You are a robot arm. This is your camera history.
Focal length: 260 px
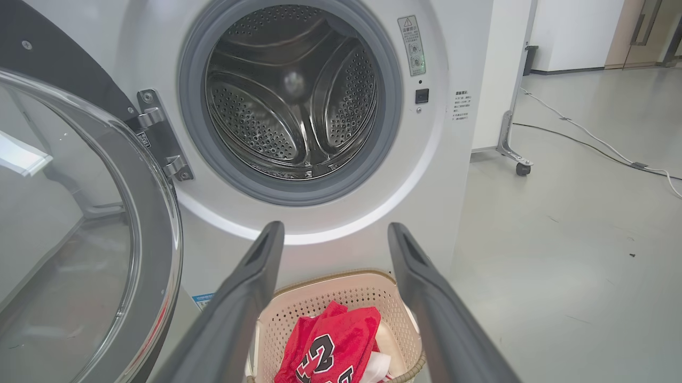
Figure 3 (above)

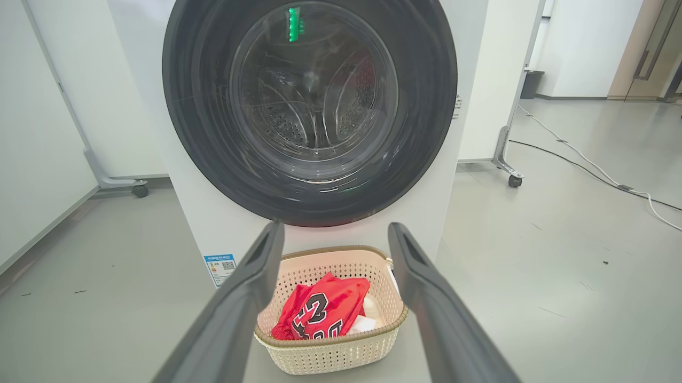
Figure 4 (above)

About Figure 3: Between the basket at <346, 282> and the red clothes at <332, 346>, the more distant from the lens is the basket.
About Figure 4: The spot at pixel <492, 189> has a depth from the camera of 119.9 cm.
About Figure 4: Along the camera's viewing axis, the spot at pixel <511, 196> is 115.8 cm out.
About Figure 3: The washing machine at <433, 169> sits 48.1 cm from the camera.
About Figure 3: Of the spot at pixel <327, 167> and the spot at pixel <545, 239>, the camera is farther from the spot at pixel <545, 239>.
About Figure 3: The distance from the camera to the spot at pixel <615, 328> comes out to 55.6 cm.
